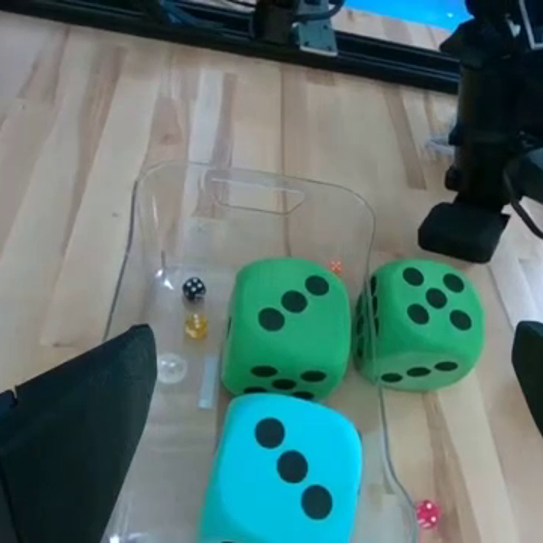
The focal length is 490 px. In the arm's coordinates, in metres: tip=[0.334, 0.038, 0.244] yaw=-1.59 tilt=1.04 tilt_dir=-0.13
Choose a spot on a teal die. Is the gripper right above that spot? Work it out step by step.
Teal die: pixel (285, 475)
Where the gripper would land: (262, 522)
Offset right in the picture ≈ 0.012 m
Offset up in the picture ≈ 0.023 m
Picture right, in the arm's axes = (cos(yaw), sin(yaw)) = (cos(-1.59), sin(-1.59)) = (-0.019, -1.000)
Picture up, in the arm's axes = (-sin(yaw), cos(yaw)) = (1.000, -0.019)
Move = offset right · picture right + offset up · picture up = 0.012 · (-0.019, -1.000) + 0.023 · (1.000, -0.019) = (0.023, -0.012) m
Target = tip + move = (0.334, 0.038) + (0.023, -0.012) = (0.357, 0.026) m
Distance to move = √(0.023² + (-0.012)²) = 0.026 m
Lined up (within 0.02 m)? 0.026 ≥ 0.02, so no
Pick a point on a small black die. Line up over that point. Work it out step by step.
Small black die: pixel (195, 291)
Where the gripper would land: (262, 522)
Offset right in the picture ≈ -0.055 m
Offset up in the picture ≈ 0.178 m
Picture right, in the arm's axes = (cos(yaw), sin(yaw)) = (cos(-1.59), sin(-1.59)) = (-0.019, -1.000)
Picture up, in the arm's axes = (-sin(yaw), cos(yaw)) = (1.000, -0.019)
Move = offset right · picture right + offset up · picture up = -0.055 · (-0.019, -1.000) + 0.178 · (1.000, -0.019) = (0.179, 0.052) m
Target = tip + move = (0.334, 0.038) + (0.179, 0.052) = (0.513, 0.090) m
Distance to move = √(0.179² + 0.052²) = 0.186 m
Lined up already (within 0.02 m)? 0.186 ≥ 0.02, so no
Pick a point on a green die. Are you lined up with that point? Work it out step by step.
Green die: pixel (290, 331)
Where the gripper would land: (262, 522)
Offset right in the picture ≈ 0.012 m
Offset up in the picture ≈ 0.110 m
Picture right, in the arm's axes = (cos(yaw), sin(yaw)) = (cos(-1.59), sin(-1.59)) = (-0.019, -1.000)
Picture up, in the arm's axes = (-sin(yaw), cos(yaw)) = (1.000, -0.019)
Move = offset right · picture right + offset up · picture up = 0.012 · (-0.019, -1.000) + 0.110 · (1.000, -0.019) = (0.110, -0.014) m
Target = tip + move = (0.334, 0.038) + (0.110, -0.014) = (0.444, 0.024) m
Distance to move = √(0.110² + (-0.014)²) = 0.111 m
Lined up (within 0.02 m)? 0.111 ≥ 0.02, so no
